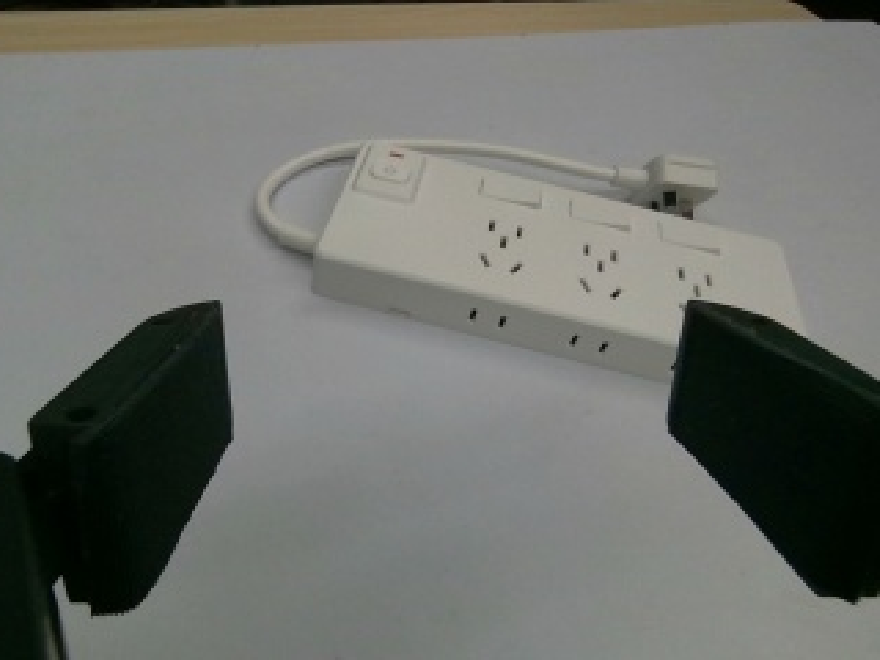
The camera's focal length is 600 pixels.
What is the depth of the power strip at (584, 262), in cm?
27.8
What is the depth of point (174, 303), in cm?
25.0
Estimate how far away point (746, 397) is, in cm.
8.6
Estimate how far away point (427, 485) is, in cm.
21.6
